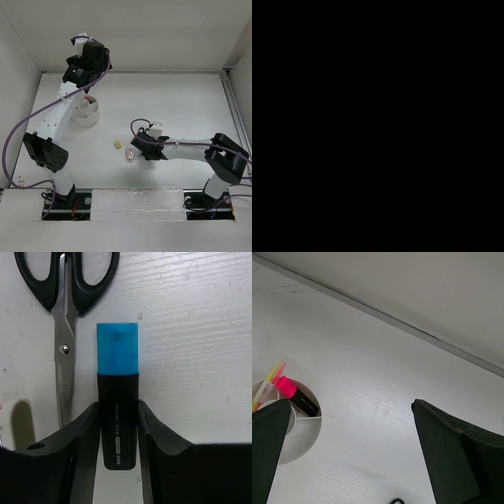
The Euclidean distance from the gripper fingertips to the round white tray at (x=308, y=435) is 24.5cm.
Relative to my fingers, the pink-capped highlighter at (x=297, y=396) is on my left.
The horizontal offset in the image from the tool tip to the thin yellow stick at (x=259, y=394) is 15.9cm to the left.
